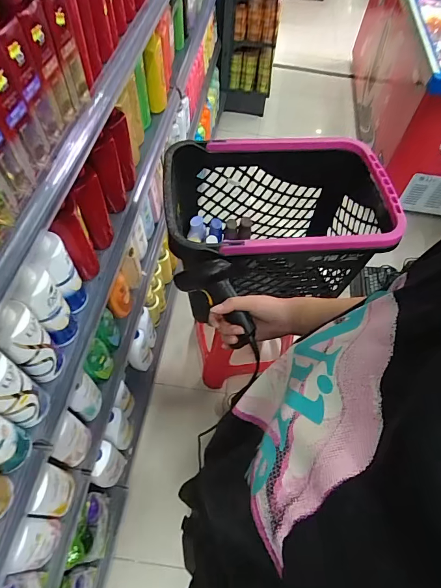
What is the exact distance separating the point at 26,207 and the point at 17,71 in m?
0.179

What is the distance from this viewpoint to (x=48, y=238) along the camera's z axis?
66.4 centimetres

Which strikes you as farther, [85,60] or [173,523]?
[173,523]

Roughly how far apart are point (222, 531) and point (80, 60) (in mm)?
696

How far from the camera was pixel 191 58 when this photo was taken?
1.685 m

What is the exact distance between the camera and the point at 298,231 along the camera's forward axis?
4.130ft

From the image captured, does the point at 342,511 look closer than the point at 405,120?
Yes

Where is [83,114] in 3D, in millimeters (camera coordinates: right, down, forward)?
(-246, -323, 663)

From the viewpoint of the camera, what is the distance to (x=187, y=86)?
5.571ft

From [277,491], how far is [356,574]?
8.2 centimetres

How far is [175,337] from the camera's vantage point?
5.449 ft

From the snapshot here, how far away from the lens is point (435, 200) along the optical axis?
1.968 meters

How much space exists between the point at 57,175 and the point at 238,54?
7.614 feet

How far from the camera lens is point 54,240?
2.212 ft

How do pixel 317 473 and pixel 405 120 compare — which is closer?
pixel 317 473

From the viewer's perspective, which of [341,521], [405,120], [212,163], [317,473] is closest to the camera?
[341,521]

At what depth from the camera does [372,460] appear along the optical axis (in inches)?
9.94

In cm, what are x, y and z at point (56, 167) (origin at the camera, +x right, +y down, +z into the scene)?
(-26.1, -20.1, 58.6)

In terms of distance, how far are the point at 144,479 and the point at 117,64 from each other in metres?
1.315

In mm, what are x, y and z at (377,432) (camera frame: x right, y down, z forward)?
(112, 98, 263)

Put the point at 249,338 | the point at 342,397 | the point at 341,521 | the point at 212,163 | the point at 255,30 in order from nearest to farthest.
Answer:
the point at 341,521
the point at 342,397
the point at 249,338
the point at 212,163
the point at 255,30

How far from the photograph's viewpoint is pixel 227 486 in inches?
15.00

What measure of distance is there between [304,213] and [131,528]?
121.8cm
